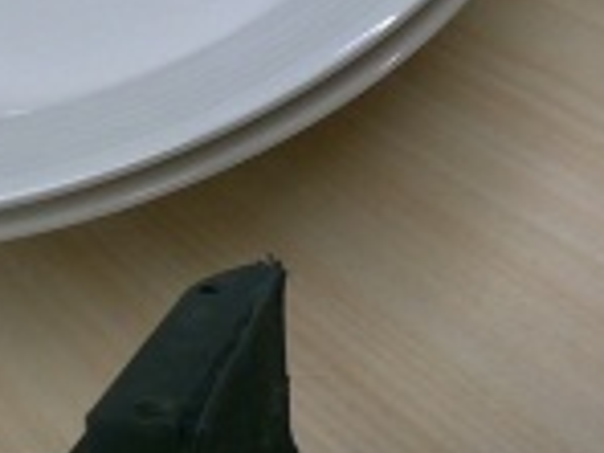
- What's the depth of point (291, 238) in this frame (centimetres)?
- 18.0 centimetres.
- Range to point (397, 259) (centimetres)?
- 17.0 centimetres.
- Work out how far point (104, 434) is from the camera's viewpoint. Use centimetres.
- 6.9 centimetres.
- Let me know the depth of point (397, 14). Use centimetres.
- 15.4 centimetres.
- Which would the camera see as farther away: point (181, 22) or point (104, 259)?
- Point (181, 22).
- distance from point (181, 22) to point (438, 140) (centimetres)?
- 7.1 centimetres.
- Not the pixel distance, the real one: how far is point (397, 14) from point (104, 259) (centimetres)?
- 7.8 centimetres.
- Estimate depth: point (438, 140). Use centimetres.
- 18.7 centimetres.
